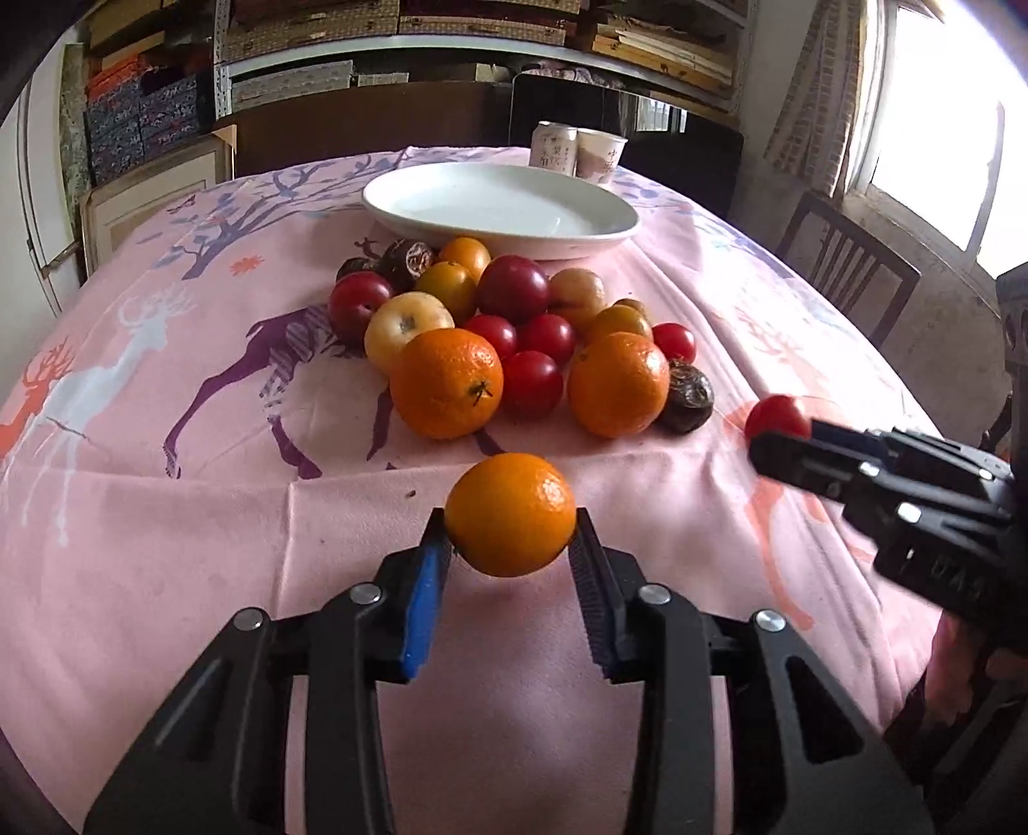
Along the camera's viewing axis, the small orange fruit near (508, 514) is 10.1 cm out.
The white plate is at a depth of 36.0 cm.
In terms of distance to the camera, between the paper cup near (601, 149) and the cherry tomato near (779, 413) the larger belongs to the paper cup.
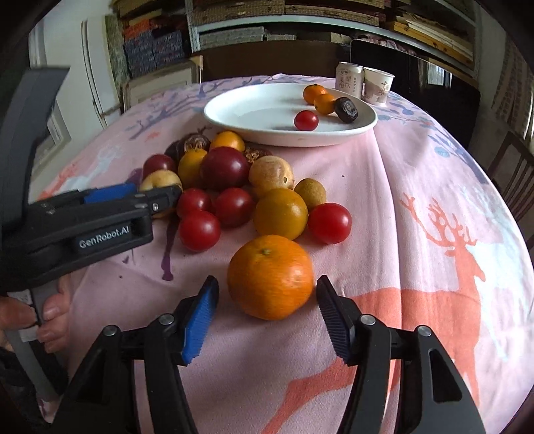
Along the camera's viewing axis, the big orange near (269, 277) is 9.2 cm out.
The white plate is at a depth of 29.8 cm.
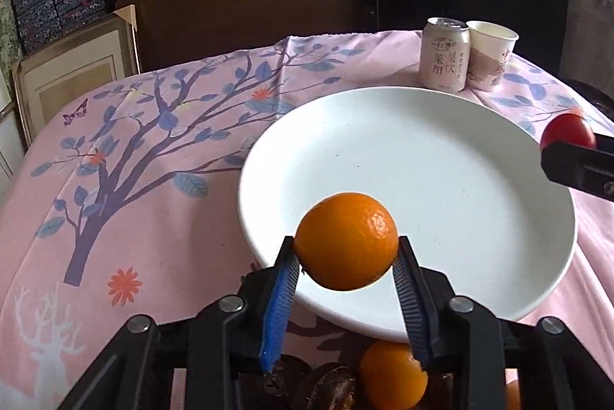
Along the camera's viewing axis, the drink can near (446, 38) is 33.9 cm out.
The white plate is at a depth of 25.4 cm.
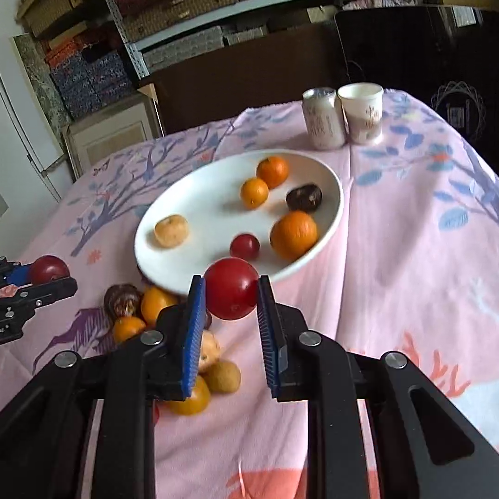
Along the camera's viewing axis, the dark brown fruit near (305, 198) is 31.3 cm out.
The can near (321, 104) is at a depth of 39.3 cm.
